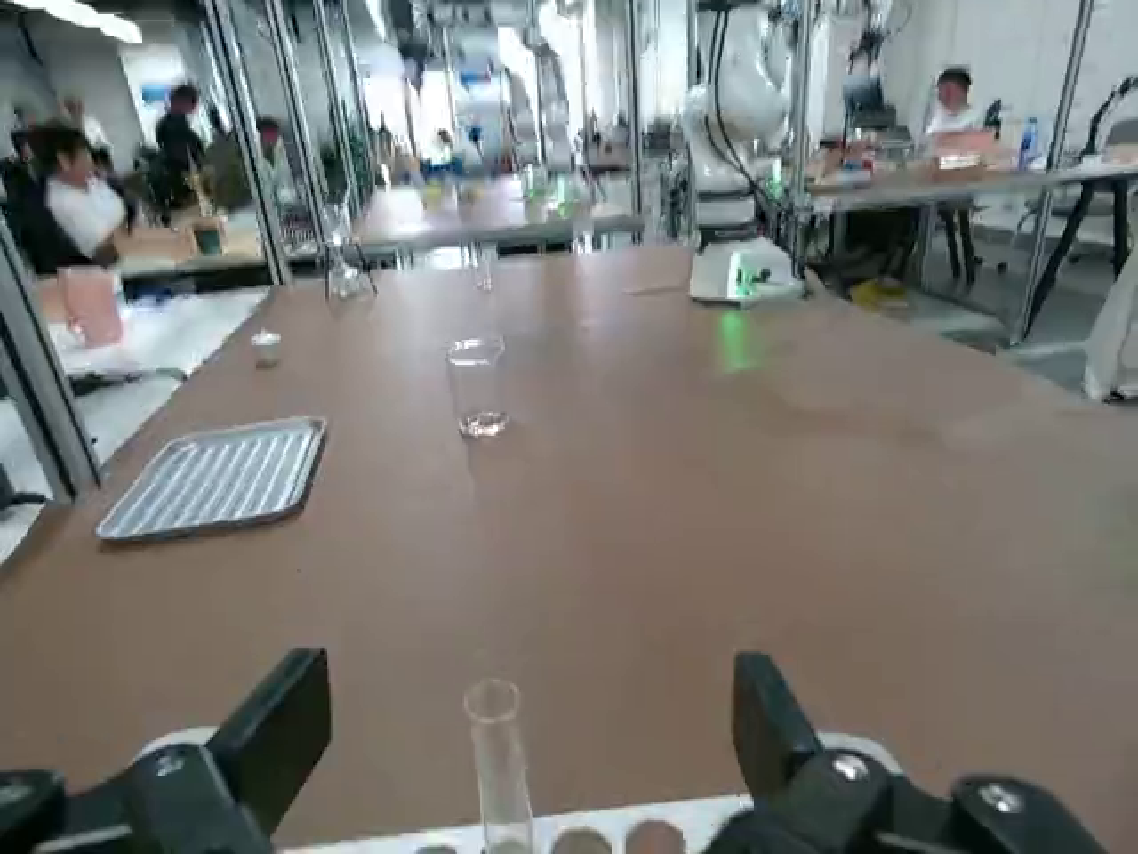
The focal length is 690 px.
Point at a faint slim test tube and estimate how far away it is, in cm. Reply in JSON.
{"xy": [491, 703], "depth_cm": 23.9}
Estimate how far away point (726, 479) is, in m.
0.71
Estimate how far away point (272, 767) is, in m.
0.12
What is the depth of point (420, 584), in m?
0.58
